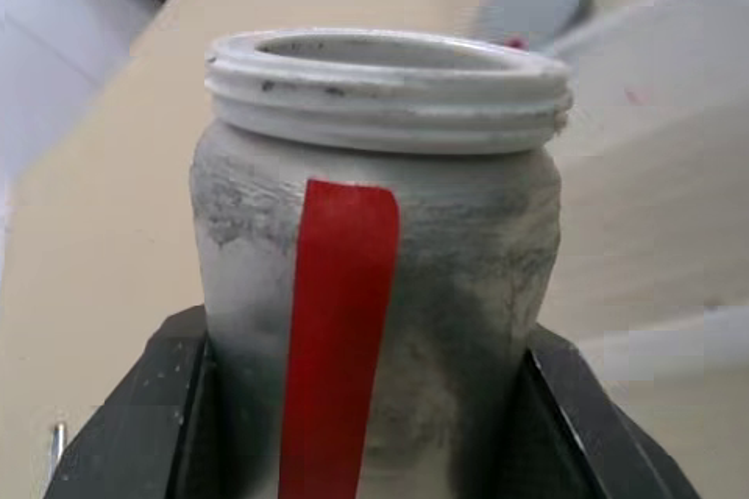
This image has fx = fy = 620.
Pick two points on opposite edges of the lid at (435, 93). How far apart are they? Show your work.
Actual span ~ 3.9 cm
Endpoints: (206, 82), (571, 100)
Span in pixels = sqrt((571 - 206)**2 + (100 - 82)**2) = 365 px
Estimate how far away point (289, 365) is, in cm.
6.6
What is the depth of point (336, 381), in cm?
6.5
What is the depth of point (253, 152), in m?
0.064
